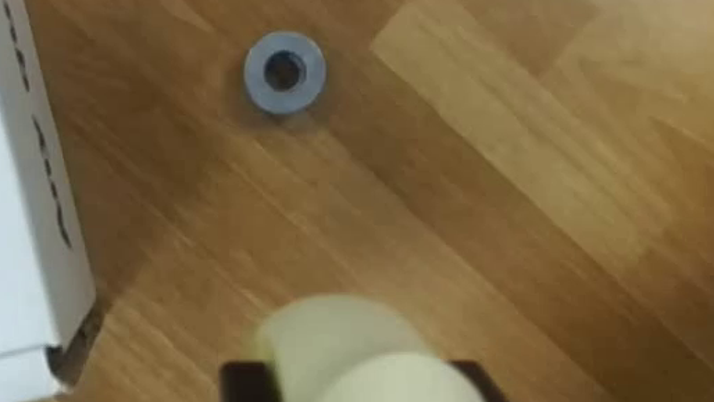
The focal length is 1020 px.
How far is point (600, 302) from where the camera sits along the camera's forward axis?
0.333 m

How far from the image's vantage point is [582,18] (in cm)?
33.0

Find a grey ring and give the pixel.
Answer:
(285, 74)

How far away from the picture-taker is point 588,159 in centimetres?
33.1

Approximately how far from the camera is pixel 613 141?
332mm

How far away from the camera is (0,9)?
230mm

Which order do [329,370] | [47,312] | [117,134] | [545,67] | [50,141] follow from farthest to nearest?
[545,67] > [117,134] > [50,141] > [47,312] > [329,370]

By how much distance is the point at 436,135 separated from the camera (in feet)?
1.060

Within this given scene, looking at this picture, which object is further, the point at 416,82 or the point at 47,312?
the point at 416,82

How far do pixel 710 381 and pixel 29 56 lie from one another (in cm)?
23.0

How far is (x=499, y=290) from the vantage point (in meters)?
0.327

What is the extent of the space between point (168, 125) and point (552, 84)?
0.382ft

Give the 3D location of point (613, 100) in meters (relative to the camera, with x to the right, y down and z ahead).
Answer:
(0.075, -0.029, 0.332)

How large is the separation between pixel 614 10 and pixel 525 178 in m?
0.056

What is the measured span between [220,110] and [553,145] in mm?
102

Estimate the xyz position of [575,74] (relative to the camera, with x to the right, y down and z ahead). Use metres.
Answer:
(0.064, -0.037, 0.330)

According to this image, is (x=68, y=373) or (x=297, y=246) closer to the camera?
(x=68, y=373)

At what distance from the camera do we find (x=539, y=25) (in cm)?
32.8
